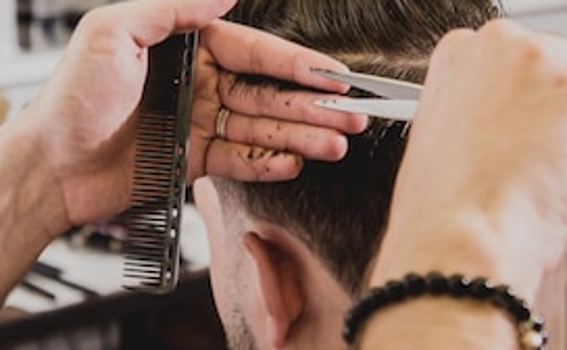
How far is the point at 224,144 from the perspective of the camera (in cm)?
124

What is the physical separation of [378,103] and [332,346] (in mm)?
333

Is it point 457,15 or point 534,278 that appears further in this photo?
point 457,15

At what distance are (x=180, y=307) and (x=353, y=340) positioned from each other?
5.50ft

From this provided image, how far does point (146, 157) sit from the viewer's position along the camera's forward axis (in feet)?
4.17

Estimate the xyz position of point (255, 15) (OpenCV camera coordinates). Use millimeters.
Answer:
(-25, -142, 1327)

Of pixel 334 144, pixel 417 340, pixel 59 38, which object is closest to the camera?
pixel 417 340

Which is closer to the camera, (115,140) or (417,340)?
(417,340)

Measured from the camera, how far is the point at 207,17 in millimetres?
1201

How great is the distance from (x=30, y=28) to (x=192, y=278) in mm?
732

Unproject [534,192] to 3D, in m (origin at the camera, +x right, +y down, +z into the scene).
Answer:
(0.13, 0.01, 0.78)

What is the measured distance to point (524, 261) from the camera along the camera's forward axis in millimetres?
785

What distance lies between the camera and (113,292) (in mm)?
1988

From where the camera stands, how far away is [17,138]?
1324mm

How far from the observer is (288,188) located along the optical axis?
4.29 feet

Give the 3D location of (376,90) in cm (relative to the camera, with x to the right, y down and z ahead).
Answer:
(7, -6, 109)

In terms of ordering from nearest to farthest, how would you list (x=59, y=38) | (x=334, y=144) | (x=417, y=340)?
(x=417, y=340) → (x=334, y=144) → (x=59, y=38)

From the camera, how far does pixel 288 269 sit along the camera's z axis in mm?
1329

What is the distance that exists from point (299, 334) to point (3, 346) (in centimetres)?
67

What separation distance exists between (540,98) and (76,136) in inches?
22.9

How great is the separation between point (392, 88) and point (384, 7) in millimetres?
200

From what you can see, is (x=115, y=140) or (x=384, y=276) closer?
(x=384, y=276)

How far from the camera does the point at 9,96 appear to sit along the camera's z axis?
2.39m
